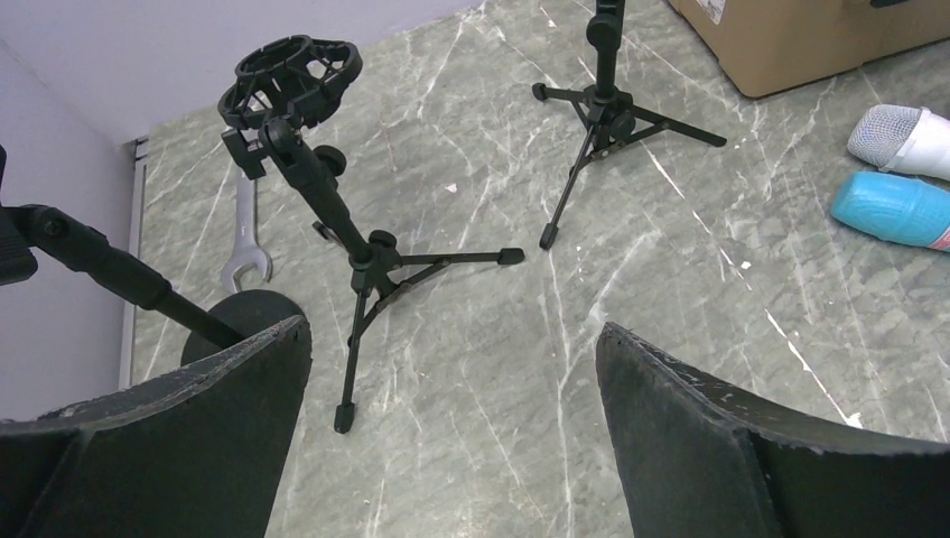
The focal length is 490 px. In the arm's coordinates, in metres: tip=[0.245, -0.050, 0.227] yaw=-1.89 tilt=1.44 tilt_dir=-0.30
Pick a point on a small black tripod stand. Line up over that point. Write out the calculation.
Small black tripod stand: at (612, 114)
Where the gripper would land: (520, 461)
Error right in the image ≈ 0.091 m
Error up in the image ≈ 0.247 m
Image right, in the arm's axes = (cos(yaw), sin(yaw)) = (cos(-1.89), sin(-1.89)) = (-0.314, -0.949)
Image up, in the arm's axes = (-sin(yaw), cos(yaw)) = (0.949, -0.314)
Move = error right × image right + error up × image up = 0.091 × (-0.314, -0.949) + 0.247 × (0.949, -0.314) = (0.206, -0.164) m
Target = tip + move = (0.245, -0.050) + (0.206, -0.164) = (0.451, -0.214) m
Length of the move = √(0.206² + (-0.164)²) = 0.263 m
Lined up before the move (within 0.02 m)? 0.263 ≥ 0.02, so no
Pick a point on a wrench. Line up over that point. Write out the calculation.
Wrench: at (249, 257)
Where the gripper would land: (520, 461)
Error right in the image ≈ -0.249 m
Error up in the image ≈ 0.187 m
Image right, in the arm's axes = (cos(yaw), sin(yaw)) = (cos(-1.89), sin(-1.89)) = (-0.314, -0.949)
Image up, in the arm's axes = (-sin(yaw), cos(yaw)) = (0.949, -0.314)
Move = error right × image right + error up × image up = -0.249 × (-0.314, -0.949) + 0.187 × (0.949, -0.314) = (0.256, 0.178) m
Target = tip + move = (0.245, -0.050) + (0.256, 0.178) = (0.501, 0.128) m
Length of the move = √(0.256² + 0.178²) = 0.312 m
Lined up before the move (within 0.02 m)? 0.312 ≥ 0.02, so no
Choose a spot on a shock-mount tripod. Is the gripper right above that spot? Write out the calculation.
Shock-mount tripod: at (295, 95)
Where the gripper would land: (520, 461)
Error right in the image ≈ -0.114 m
Error up in the image ≈ 0.182 m
Image right, in the arm's axes = (cos(yaw), sin(yaw)) = (cos(-1.89), sin(-1.89)) = (-0.314, -0.949)
Image up, in the arm's axes = (-sin(yaw), cos(yaw)) = (0.949, -0.314)
Move = error right × image right + error up × image up = -0.114 × (-0.314, -0.949) + 0.182 × (0.949, -0.314) = (0.209, 0.051) m
Target = tip + move = (0.245, -0.050) + (0.209, 0.051) = (0.454, 0.001) m
Length of the move = √(0.209² + 0.051²) = 0.215 m
Lined up (within 0.02 m)? 0.215 ≥ 0.02, so no
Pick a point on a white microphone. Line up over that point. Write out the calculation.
White microphone: at (899, 139)
Where the gripper would land: (520, 461)
Error right in the image ≈ 0.297 m
Error up in the image ≈ 0.210 m
Image right, in the arm's axes = (cos(yaw), sin(yaw)) = (cos(-1.89), sin(-1.89)) = (-0.314, -0.949)
Image up, in the arm's axes = (-sin(yaw), cos(yaw)) = (0.949, -0.314)
Move = error right × image right + error up × image up = 0.297 × (-0.314, -0.949) + 0.210 × (0.949, -0.314) = (0.106, -0.348) m
Target = tip + move = (0.245, -0.050) + (0.106, -0.348) = (0.351, -0.398) m
Length of the move = √(0.106² + (-0.348)²) = 0.364 m
Lined up before the move (within 0.02 m)? 0.364 ≥ 0.02, so no
